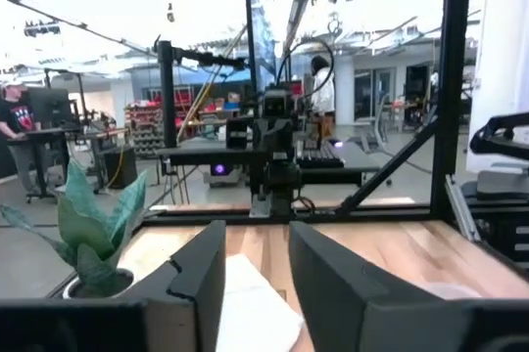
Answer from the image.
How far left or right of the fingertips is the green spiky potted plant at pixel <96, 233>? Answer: 16.7 centimeters left.
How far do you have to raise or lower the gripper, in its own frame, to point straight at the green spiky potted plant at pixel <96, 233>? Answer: 13.1 centimeters down.
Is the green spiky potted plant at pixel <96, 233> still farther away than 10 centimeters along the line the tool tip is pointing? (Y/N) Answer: Y.
